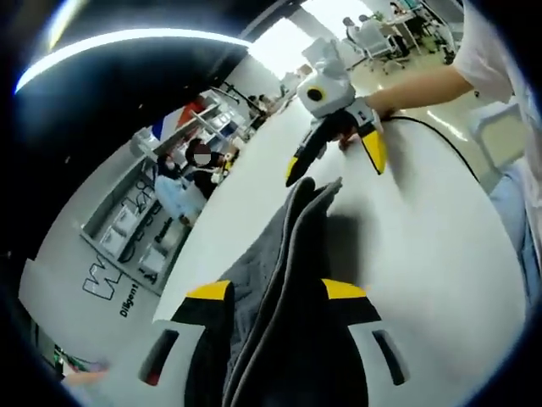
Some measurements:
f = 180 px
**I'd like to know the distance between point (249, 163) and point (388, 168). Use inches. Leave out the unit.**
30.6

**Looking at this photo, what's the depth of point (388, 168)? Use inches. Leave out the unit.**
7.7

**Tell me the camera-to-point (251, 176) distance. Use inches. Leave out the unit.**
27.3

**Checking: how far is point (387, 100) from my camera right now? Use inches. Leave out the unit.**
8.8

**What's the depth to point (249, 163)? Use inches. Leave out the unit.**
35.6

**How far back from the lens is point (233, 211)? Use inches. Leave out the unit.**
23.0

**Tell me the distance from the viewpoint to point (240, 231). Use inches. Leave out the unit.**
17.0

